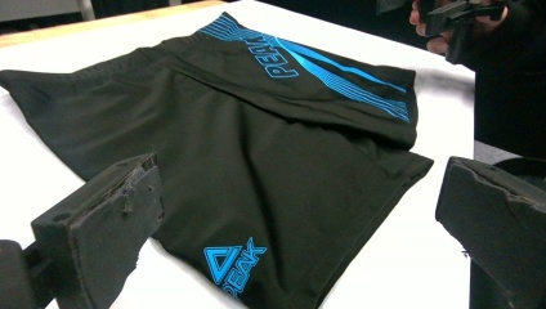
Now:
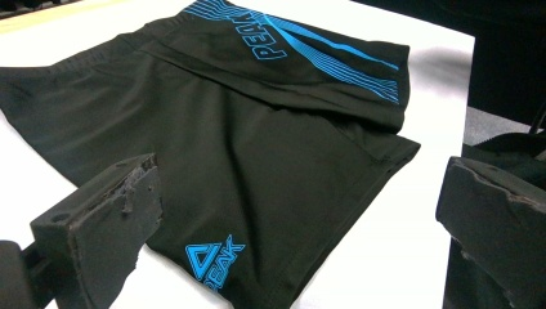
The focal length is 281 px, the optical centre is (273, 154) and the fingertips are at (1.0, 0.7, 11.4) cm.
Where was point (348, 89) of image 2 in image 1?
[360, 107]
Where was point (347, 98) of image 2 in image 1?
[359, 114]
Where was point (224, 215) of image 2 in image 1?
[243, 219]
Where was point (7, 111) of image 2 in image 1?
[26, 112]
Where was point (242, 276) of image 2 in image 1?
[264, 280]
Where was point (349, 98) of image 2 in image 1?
[361, 114]
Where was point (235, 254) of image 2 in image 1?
[256, 257]
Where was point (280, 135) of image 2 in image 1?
[295, 147]
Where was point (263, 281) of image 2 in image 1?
[286, 286]
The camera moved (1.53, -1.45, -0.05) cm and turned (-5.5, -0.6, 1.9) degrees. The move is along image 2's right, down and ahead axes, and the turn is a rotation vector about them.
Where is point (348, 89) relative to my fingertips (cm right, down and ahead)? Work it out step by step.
Same point in image 1: (360, 107)
Lens distortion: small
Without the rotation = (360, 107) rotated by (5.5, 0.6, -1.9) degrees = (363, 76)
Disparity in x = 363 - 348 = 15 px
Pixels from centre = 363 - 273 = 90 px
Depth = (focal length * move right - pixels from centre * move ahead) / disparity = (281 * 1.53 - 90 * (-0.05)) / 15 = (429.93 - (-4.5)) / 15 = 434.43 / 15 = 29.0 cm
Right of the camera = (x - centre x) * depth / focal length = (348 - 273) * 29.0 / 281 = 7.7 cm
Down from the camera = (y - centre y) * depth / focal length = (89 - 154) * 29.0 / 281 = -6.7 cm
From the fingertips = (right, down, depth) - fingertips = (7.7, -6.7, 29.0) - (1.0, 0.7, 11.4) = (6.7, -7.4, 17.6) cm
If I closed now, would that point be between the fingertips? no
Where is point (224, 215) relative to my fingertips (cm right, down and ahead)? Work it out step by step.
Same point in image 1: (243, 219)
Lens distortion: small
Without the rotation = (243, 219) rotated by (5.5, 0.6, -1.9) degrees = (248, 192)
Disparity in x = 248 - 224 = 24 px
Pixels from centre = 248 - 273 = -25 px
Depth = (focal length * move right - pixels from centre * move ahead) / disparity = (281 * 1.53 - (-25) * (-0.05)) / 24 = (429.93 - 1.25) / 24 = 428.68 / 24 = 17.9 cm
Right of the camera = (x - centre x) * depth / focal length = (224 - 273) * 17.9 / 281 = -3.1 cm
Down from the camera = (y - centre y) * depth / focal length = (215 - 154) * 17.9 / 281 = 3.9 cm
From the fingertips = (right, down, depth) - fingertips = (-3.1, 3.9, 17.9) - (1.0, 0.7, 11.4) = (-4.1, 3.2, 6.5) cm
If I closed now, would that point be between the fingertips? no
